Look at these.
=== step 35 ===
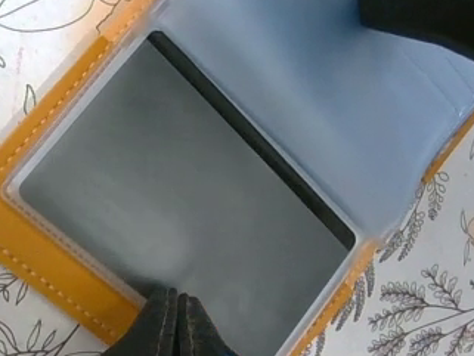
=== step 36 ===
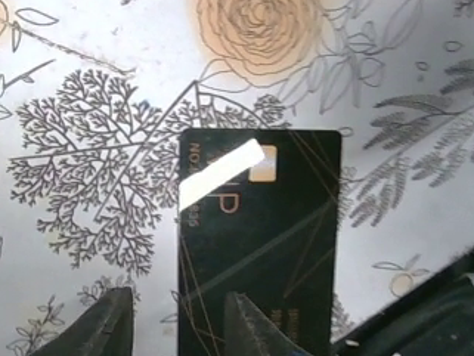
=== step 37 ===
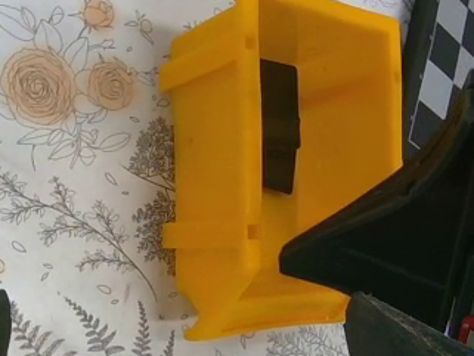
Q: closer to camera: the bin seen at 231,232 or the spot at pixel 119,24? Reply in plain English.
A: The bin seen at 231,232 is in front.
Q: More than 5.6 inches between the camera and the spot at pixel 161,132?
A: yes
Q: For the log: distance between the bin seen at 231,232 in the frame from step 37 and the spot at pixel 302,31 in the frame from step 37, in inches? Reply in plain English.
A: About 5.0 inches, straight-line.
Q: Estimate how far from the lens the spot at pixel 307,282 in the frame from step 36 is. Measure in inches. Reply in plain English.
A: Depth: 7.5 inches.
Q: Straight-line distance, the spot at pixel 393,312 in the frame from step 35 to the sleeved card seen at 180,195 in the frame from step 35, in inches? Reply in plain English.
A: It comes to 3.7 inches.
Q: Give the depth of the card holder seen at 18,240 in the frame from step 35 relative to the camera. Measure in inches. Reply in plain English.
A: 5.4 inches or so.
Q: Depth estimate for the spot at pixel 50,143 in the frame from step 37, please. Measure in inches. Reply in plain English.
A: It's 11.5 inches away.
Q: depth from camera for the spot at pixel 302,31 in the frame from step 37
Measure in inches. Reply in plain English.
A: Around 13.1 inches.
